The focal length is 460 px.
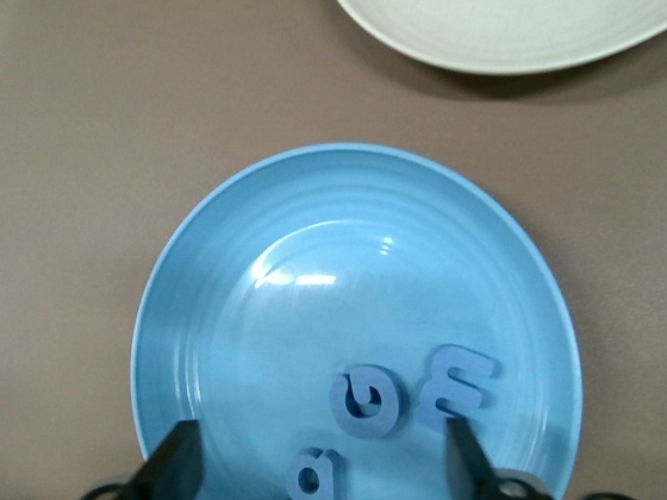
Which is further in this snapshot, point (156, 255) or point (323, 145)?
point (156, 255)

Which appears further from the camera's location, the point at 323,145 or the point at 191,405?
the point at 191,405

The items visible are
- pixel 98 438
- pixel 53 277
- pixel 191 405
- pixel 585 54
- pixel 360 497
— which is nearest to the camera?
pixel 585 54

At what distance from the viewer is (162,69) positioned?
0.27m

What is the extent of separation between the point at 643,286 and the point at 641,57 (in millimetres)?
96

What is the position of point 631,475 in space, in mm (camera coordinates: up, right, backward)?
(-88, 117, -171)

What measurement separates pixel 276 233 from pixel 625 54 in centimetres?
17.3

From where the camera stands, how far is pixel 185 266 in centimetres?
22.8

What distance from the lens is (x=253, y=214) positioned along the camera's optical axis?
225 mm

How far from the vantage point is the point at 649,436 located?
6.73 inches

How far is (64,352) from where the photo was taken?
0.28 metres

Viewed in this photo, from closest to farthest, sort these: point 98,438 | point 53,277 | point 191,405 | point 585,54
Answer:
point 585,54, point 191,405, point 98,438, point 53,277

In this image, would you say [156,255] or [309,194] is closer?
[309,194]

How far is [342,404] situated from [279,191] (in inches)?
4.03

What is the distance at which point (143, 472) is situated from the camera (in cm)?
11.9

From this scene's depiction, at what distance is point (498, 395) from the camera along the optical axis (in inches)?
7.30

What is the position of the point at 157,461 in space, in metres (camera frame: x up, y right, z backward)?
(-0.057, -0.047, -0.124)

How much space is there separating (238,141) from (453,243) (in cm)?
12.8

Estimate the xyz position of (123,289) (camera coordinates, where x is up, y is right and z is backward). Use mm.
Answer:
(-23, -120, -266)

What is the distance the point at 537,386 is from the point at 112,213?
24.4 centimetres

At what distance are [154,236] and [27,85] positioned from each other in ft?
0.49

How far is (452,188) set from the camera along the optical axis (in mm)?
184

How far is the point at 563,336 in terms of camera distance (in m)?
0.17
